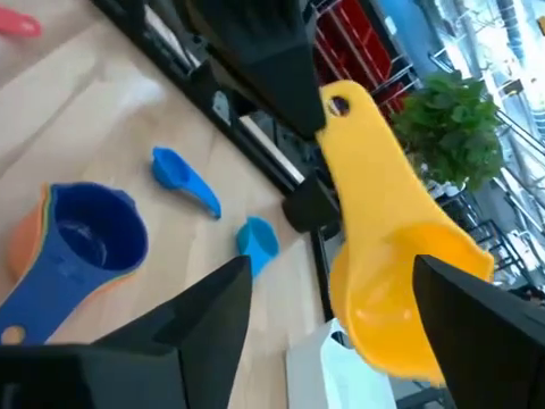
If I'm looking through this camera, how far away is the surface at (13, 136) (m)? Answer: 0.326 m
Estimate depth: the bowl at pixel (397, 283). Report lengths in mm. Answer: 160 mm
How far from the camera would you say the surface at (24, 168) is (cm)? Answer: 31.7 cm
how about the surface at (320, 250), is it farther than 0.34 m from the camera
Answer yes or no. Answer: yes
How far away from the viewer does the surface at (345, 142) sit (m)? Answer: 0.156 m
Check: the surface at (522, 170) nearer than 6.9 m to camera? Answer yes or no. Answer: yes
